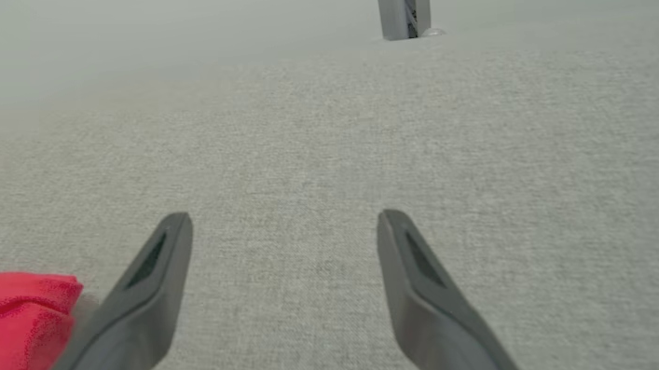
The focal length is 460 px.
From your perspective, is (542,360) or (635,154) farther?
(635,154)

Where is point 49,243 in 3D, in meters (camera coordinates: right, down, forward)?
(-0.154, 0.032, 0.239)

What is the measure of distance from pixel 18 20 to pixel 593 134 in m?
0.81

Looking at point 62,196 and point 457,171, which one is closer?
point 457,171

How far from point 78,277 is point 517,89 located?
9.96 inches

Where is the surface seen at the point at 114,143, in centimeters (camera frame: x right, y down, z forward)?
(-15.3, -3.0, 31.2)

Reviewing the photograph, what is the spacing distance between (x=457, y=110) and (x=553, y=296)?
0.12m

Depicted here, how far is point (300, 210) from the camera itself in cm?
21.9

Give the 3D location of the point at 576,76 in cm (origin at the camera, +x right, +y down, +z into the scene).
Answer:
(13.5, -6.0, 26.8)

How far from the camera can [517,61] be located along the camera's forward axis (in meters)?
0.30

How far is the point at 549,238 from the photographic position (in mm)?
184

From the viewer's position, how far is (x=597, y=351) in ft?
0.49

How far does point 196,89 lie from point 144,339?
1.030 feet

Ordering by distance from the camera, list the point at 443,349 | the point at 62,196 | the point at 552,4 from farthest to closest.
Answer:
the point at 552,4 → the point at 62,196 → the point at 443,349

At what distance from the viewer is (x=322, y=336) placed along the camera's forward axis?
168mm

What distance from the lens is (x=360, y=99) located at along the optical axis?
0.29 meters

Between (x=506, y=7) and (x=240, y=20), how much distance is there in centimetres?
35.8

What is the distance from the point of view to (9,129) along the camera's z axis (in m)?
0.39

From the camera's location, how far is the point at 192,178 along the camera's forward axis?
0.26 meters

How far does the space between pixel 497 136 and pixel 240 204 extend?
0.431 feet

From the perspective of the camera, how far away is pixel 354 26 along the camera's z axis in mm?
649

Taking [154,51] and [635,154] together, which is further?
[154,51]

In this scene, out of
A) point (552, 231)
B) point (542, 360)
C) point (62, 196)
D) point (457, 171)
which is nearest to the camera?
point (542, 360)
